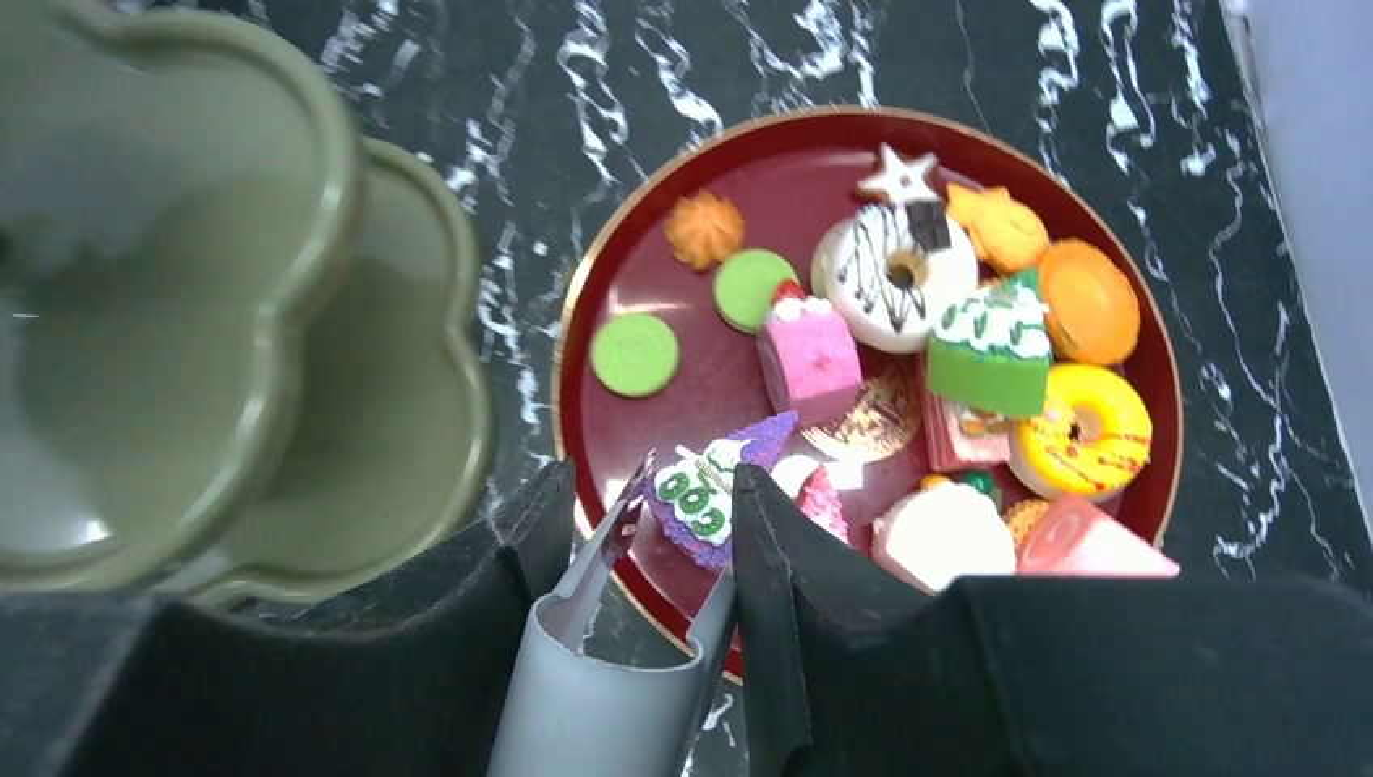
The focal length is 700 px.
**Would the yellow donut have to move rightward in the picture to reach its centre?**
no

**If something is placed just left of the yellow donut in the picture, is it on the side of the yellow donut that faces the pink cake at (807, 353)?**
yes

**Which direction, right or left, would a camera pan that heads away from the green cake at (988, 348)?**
left

